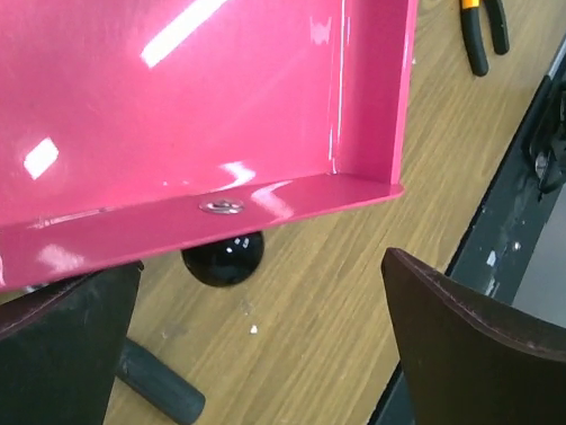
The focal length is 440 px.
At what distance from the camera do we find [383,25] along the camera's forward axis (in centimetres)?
18.7

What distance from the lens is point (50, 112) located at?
5.23 inches

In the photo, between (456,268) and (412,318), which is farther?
(456,268)

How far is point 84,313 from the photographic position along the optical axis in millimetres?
109

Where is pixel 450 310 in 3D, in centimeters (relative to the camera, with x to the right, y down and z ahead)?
(3.6, 2.1, 9.4)

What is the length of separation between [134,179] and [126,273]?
0.03 m

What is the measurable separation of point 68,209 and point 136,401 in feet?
0.41

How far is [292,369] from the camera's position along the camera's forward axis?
288mm

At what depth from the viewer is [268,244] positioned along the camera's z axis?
0.872ft

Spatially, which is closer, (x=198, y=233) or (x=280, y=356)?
(x=198, y=233)

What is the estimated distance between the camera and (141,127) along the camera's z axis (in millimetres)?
151

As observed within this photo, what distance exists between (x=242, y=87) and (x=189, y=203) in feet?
0.17

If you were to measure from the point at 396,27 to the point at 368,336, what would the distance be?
0.23 m

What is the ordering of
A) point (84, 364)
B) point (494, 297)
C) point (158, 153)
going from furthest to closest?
1. point (494, 297)
2. point (158, 153)
3. point (84, 364)

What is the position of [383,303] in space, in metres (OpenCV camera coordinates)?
(0.077, 0.070, 0.342)

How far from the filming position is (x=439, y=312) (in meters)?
0.10

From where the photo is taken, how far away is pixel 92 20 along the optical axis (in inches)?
5.34

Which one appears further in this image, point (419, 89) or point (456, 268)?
point (456, 268)

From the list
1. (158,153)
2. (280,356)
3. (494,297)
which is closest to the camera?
(158,153)

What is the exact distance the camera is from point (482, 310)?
0.09m

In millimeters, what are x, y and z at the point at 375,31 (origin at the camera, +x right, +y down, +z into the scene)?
(40, -79, 191)

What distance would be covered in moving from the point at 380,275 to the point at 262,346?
11.5 centimetres

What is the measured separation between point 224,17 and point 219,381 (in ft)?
0.63
